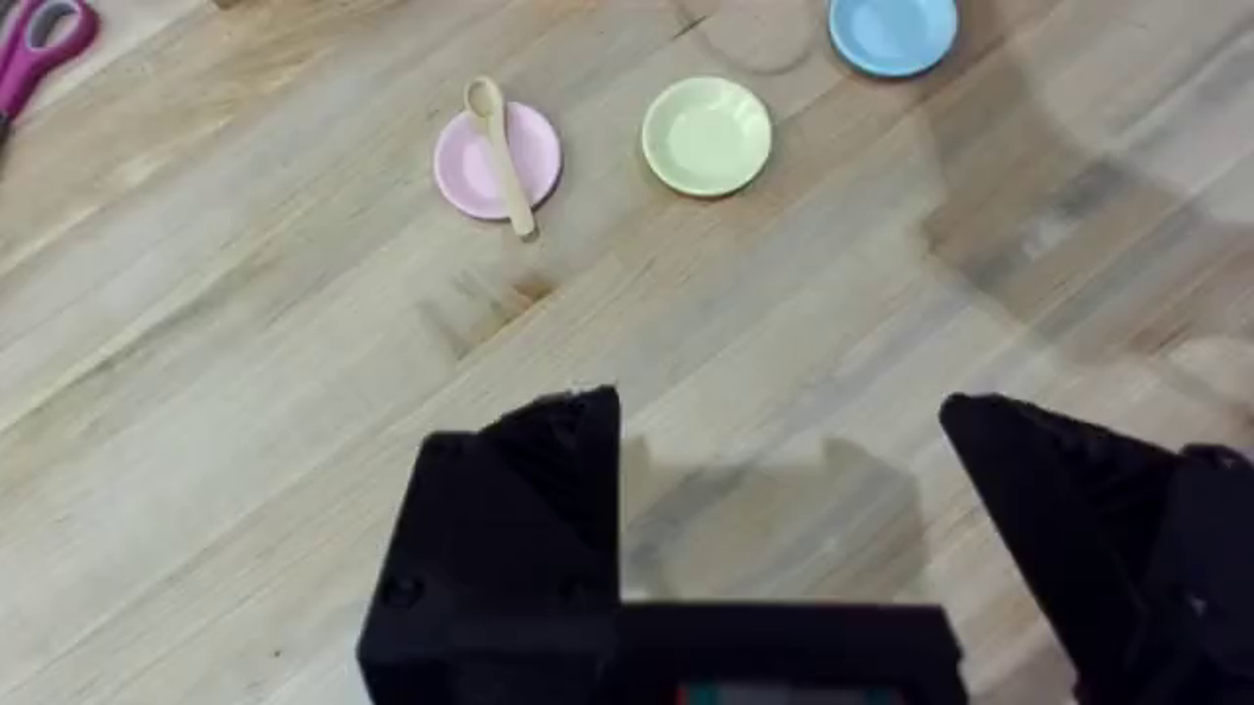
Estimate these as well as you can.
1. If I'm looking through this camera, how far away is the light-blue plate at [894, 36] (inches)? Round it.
Roughly 18in.
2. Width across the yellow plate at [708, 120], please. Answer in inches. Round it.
Roughly 3in.
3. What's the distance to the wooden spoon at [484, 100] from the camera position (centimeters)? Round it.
Roughly 46cm.
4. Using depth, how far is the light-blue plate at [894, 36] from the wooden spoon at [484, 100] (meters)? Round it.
Roughly 0.26m.
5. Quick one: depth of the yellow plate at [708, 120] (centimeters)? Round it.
Roughly 45cm.
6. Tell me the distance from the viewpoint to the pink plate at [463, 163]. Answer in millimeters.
Roughly 450mm.
